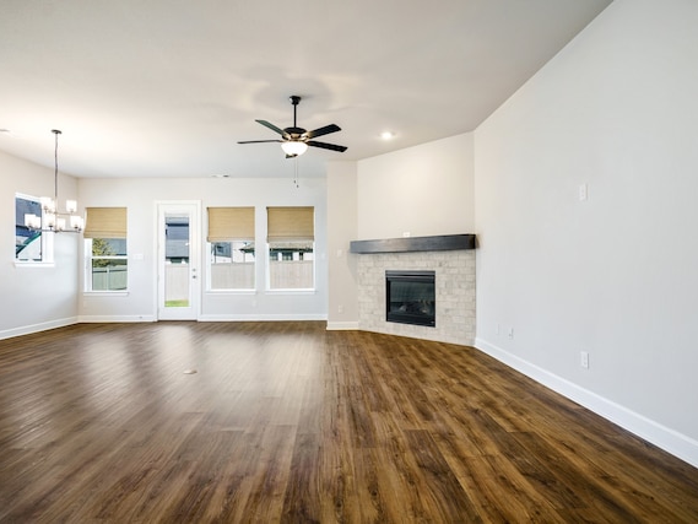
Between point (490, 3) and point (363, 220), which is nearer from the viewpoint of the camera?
point (490, 3)

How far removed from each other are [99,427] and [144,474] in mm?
856

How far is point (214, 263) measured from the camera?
8032 mm

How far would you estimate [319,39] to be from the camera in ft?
10.1

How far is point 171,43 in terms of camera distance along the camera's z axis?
10.1ft

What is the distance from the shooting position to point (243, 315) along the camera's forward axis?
25.9 ft

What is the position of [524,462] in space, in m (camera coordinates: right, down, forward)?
(0.98, 1.12, 2.17)

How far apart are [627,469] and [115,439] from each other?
300 cm

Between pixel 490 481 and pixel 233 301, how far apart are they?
672cm

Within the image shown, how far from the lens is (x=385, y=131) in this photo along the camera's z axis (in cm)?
526

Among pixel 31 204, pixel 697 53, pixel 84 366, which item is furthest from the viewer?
pixel 31 204

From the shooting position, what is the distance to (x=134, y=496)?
1.82m

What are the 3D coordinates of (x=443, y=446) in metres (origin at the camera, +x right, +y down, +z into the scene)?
(0.57, 1.12, 2.36)

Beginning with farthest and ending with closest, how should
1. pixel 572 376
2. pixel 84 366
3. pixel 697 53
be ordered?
pixel 84 366 → pixel 572 376 → pixel 697 53

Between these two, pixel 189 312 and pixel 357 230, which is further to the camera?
pixel 189 312

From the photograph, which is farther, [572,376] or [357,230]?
[357,230]

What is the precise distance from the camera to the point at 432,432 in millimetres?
2540

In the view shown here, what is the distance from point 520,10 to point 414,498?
321cm

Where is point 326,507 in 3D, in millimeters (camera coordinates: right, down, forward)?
(-102, 1116, 1744)

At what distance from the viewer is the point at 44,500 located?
1.78 m

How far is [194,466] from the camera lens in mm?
2092

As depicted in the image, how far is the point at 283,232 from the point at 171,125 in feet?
11.2

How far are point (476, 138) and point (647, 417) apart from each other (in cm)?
387
